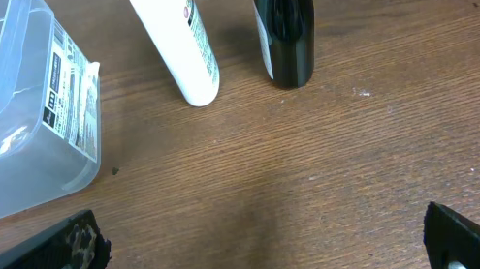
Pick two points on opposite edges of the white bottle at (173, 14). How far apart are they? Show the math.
Actual size ≈ 3.2 cm
Edge pixels: (145, 26), (196, 6)
Size in the image = √((196 − 145)² + (26 − 6)²) = 55 px
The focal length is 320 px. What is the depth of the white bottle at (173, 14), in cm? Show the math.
Depth = focal length × actual size / size in the image = 320 × 3.2 / 55 = 18.6 cm
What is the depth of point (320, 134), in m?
0.209
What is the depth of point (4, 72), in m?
0.144
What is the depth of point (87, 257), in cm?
8.8
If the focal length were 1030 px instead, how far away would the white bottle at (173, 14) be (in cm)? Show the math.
Depth = focal length × actual size / size in the image = 1030 × 3.2 / 55 = 59.9 cm
